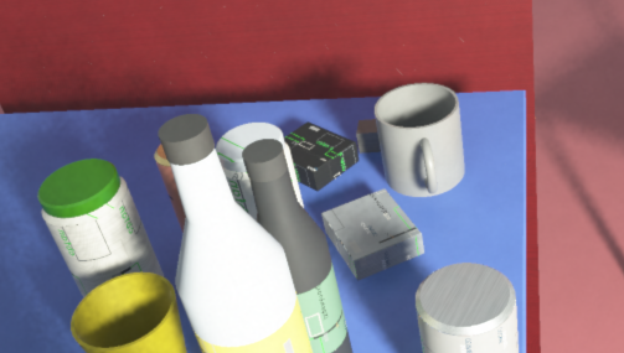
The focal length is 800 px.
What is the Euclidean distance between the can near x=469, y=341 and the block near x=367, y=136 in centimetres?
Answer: 40.5
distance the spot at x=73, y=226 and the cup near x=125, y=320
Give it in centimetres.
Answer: 9.5
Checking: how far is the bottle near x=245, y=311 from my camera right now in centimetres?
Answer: 52.0
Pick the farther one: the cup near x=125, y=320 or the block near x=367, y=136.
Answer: block
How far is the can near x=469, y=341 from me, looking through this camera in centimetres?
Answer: 56.6
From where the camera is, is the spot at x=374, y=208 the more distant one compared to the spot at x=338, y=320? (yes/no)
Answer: yes
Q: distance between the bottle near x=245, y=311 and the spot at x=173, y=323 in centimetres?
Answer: 16.5
